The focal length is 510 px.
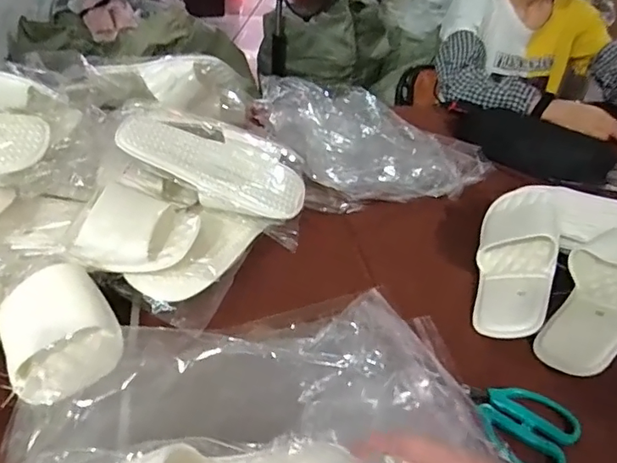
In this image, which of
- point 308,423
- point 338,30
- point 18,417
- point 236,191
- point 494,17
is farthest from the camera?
point 338,30

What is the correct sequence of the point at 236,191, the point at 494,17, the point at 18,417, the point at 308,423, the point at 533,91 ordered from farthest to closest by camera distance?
the point at 494,17 > the point at 533,91 > the point at 236,191 > the point at 308,423 > the point at 18,417

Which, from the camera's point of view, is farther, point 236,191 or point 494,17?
point 494,17

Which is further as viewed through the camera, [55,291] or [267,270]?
[267,270]

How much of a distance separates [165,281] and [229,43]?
4.826 feet

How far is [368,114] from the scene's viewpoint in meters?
1.00

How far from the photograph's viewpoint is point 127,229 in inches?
21.06

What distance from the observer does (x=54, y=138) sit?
586 mm

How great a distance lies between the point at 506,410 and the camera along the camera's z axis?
48.9cm

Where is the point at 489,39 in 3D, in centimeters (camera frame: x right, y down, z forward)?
(44.3, -47.0, 125.1)

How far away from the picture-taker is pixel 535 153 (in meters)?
1.02

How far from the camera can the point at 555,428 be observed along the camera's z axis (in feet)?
1.57

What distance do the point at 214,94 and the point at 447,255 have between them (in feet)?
1.50

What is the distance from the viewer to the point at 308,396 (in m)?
0.48

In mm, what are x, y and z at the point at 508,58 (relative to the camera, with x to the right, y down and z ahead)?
(503, -435, 1280)

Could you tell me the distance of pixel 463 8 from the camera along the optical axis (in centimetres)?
121.9

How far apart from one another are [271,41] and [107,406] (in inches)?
80.90

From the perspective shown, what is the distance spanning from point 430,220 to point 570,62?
0.89 metres

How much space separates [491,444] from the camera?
437 mm

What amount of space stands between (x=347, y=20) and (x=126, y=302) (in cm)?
217.4

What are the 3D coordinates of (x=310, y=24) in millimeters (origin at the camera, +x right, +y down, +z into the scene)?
(9, -883, 2175)

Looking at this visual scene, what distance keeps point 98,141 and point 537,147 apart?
821mm
